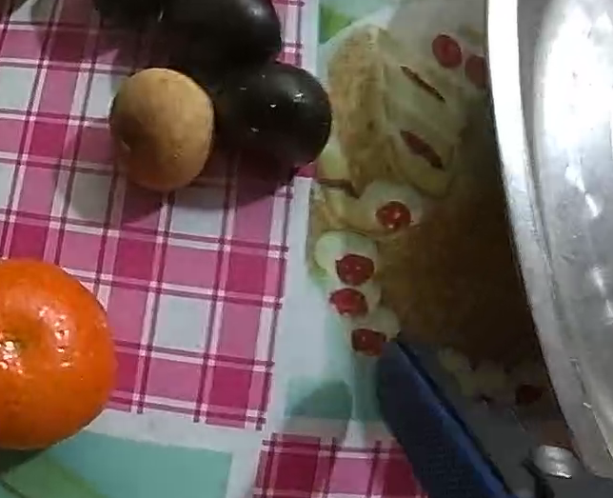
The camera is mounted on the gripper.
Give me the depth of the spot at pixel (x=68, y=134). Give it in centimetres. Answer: I'd say 13 cm.
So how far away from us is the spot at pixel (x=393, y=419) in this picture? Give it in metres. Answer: Somewhere near 0.11 m.
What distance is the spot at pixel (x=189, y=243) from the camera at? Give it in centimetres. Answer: Maybe 13 cm.
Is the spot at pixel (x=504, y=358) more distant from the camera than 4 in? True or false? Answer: true
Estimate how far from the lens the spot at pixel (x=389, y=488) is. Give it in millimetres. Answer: About 132 mm.
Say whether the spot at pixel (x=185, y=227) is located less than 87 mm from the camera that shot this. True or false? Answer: false
